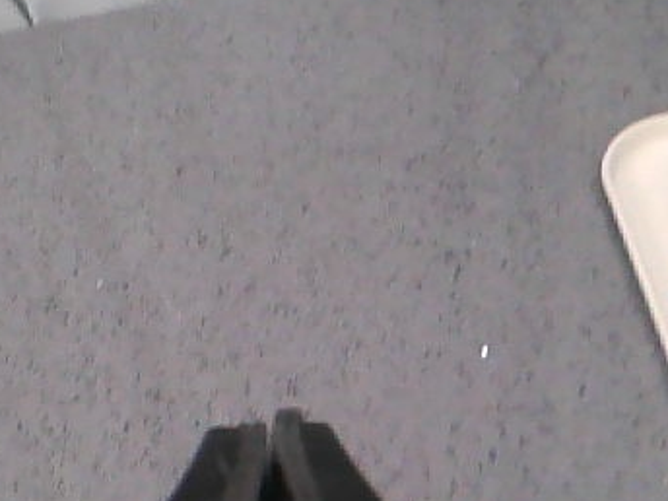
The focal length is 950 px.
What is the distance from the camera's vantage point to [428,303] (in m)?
0.427

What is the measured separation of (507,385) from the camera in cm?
39.4

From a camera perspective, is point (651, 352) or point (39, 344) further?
point (39, 344)

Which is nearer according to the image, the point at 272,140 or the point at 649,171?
the point at 649,171

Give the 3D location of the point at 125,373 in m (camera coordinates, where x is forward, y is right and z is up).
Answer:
(0.425, -0.095, -0.056)

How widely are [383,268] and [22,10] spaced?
1.061 feet

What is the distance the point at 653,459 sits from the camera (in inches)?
14.33

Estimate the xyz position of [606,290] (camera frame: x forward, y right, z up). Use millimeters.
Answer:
(417, 116, -17)

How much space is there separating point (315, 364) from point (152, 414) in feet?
0.244

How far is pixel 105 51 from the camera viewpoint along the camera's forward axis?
585 millimetres

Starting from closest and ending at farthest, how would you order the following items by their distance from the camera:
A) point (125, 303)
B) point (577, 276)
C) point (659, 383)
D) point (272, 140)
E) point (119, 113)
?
point (659, 383)
point (577, 276)
point (125, 303)
point (272, 140)
point (119, 113)

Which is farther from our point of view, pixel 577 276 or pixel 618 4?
pixel 618 4

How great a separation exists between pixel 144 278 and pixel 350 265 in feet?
0.333

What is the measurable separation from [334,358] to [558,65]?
21.2 cm

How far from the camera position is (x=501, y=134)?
48.9 centimetres

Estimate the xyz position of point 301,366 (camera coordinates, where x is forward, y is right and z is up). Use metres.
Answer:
(0.415, -0.014, -0.051)

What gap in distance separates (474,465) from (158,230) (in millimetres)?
204

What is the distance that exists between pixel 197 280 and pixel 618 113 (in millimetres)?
224

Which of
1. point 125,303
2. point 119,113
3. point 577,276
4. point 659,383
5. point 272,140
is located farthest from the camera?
point 119,113

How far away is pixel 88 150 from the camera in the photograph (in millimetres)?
530

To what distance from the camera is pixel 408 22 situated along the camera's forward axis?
1.834 ft

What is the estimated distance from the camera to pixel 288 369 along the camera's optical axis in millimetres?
414

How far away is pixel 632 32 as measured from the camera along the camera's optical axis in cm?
52.4
